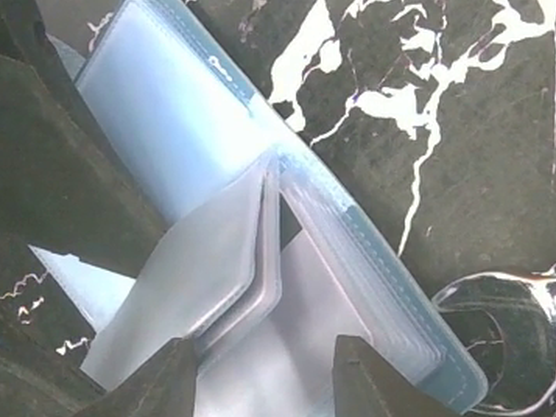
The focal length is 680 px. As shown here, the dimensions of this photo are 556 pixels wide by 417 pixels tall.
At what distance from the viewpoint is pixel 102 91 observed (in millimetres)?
210

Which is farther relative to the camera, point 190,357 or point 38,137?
point 38,137

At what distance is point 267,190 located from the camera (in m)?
0.171

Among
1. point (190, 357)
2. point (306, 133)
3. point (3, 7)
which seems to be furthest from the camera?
point (306, 133)

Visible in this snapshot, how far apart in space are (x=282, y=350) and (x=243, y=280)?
0.029 m

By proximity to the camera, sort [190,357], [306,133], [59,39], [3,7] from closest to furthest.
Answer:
[190,357], [3,7], [306,133], [59,39]

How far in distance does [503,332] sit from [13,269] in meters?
0.192

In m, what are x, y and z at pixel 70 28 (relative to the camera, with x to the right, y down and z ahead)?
(-0.073, -0.063, 0.242)

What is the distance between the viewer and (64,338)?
0.251m

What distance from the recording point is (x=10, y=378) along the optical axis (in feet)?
0.454

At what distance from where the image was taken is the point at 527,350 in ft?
0.509

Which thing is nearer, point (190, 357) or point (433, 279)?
point (190, 357)

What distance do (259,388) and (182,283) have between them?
1.26 inches

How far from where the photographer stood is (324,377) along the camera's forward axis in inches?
6.29

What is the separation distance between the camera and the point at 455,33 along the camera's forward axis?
0.540ft

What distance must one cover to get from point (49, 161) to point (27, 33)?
0.033 metres

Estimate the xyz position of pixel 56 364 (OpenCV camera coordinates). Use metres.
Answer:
(-0.047, 0.034, 0.142)

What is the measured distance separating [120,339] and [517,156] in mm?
113

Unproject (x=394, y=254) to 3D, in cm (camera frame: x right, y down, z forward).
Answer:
(3.0, 1.2, 17.4)

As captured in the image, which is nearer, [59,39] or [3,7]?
[3,7]

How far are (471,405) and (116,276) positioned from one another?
0.372ft

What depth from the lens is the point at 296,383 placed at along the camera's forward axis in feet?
0.532

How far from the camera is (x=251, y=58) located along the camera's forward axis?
0.650 ft
